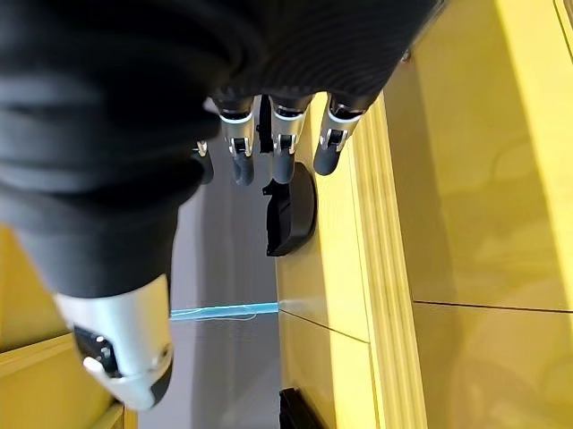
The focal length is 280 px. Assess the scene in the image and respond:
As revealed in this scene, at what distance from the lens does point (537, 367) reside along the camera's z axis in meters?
0.419

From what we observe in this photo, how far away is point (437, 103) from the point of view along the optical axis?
0.586m

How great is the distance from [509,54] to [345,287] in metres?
0.464

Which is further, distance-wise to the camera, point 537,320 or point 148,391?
point 537,320

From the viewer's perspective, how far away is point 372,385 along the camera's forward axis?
230 mm

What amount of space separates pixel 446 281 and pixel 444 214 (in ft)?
0.459

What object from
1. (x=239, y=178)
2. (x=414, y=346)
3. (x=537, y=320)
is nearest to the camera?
(x=239, y=178)

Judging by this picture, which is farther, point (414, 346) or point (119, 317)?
point (414, 346)

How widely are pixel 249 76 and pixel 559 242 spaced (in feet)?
1.665

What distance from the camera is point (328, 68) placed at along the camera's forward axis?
7.2 cm

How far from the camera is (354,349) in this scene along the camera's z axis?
0.844ft

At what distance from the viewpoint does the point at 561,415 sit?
0.383 meters

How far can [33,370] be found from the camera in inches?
12.96

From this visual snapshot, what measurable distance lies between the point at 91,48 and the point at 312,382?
0.436m

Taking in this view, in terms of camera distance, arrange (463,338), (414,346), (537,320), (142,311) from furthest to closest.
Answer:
(463,338), (537,320), (414,346), (142,311)

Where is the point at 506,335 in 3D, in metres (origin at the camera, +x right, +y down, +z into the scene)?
(0.385, 0.177, 0.467)

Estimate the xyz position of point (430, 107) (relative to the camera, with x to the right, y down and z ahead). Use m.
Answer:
(0.336, -0.258, 0.608)

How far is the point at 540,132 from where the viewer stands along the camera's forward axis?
1.298 ft

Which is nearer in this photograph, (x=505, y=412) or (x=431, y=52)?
(x=505, y=412)

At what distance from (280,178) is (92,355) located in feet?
0.440

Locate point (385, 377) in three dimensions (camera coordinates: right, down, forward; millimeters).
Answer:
(88, 117, 222)

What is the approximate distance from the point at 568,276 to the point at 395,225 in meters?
0.325

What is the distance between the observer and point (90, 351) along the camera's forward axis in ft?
0.233
